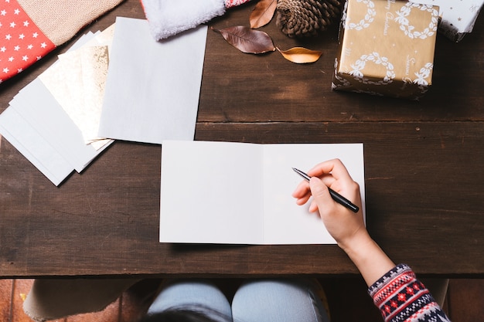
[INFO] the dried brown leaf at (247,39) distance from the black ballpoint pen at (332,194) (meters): 0.268
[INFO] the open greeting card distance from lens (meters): 1.037
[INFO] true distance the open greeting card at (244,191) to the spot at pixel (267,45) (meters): 0.224
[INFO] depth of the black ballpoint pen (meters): 1.001
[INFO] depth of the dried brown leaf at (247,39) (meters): 1.065
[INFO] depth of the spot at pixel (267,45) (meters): 1.063
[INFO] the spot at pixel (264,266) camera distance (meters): 1.021
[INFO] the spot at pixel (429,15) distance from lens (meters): 1.008
